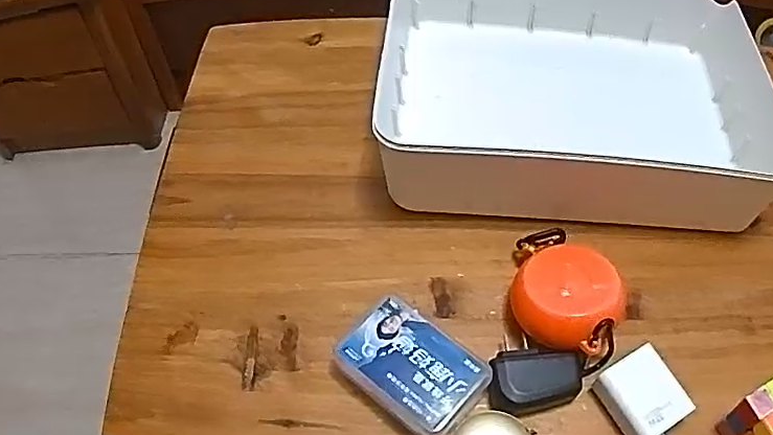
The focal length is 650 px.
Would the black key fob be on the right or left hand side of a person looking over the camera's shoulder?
right
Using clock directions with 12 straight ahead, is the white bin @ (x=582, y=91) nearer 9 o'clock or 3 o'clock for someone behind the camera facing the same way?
3 o'clock
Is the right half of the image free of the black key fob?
no
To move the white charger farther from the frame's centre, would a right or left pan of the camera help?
left
